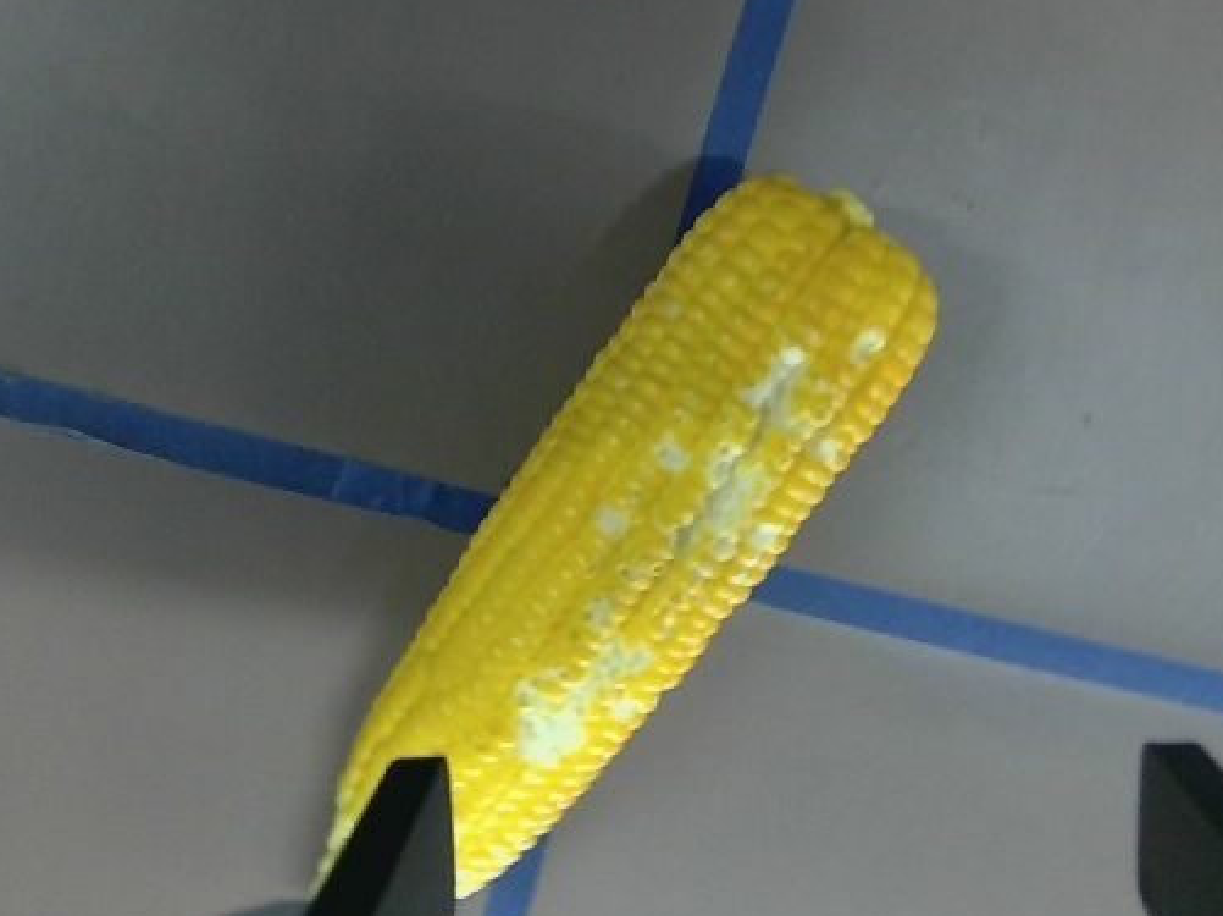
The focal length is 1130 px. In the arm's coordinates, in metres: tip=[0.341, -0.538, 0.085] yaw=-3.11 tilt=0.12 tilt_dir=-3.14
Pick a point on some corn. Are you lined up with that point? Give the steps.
Corn: at (670, 563)
Spot straight below the gripper: (731, 635)
Offset right in the picture ≈ -0.011 m
Offset up in the picture ≈ 0.018 m
Picture right, in the arm's axes = (cos(yaw), sin(yaw)) = (cos(-3.11), sin(-3.11)) = (-1.000, -0.032)
Picture up, in the arm's axes = (-sin(yaw), cos(yaw)) = (0.032, -1.000)
Move = offset right × picture right + offset up × picture up = -0.011 × (-1.000, -0.032) + 0.018 × (0.032, -1.000) = (0.012, -0.018) m
New position = tip + move = (0.341, -0.538) + (0.012, -0.018) = (0.353, -0.556) m
Length of the move = √(0.012² + (-0.018)²) = 0.022 m
Lined up (within 0.02 m)? 0.022 ≥ 0.02, so no
